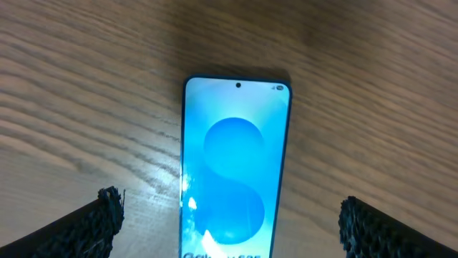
Ignoring left-right and up-down, how far ahead of the fingers along the tool axis is the phone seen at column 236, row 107? Reply in plain English.
Roughly 8.0 cm.

L/R offset to the phone from the tips? Reply in plain English.
0.5 cm right to line up with the phone.

Say whether I should move up or down, in my camera's view, to point at the phone. Reply in plain English.
In the picture, up.

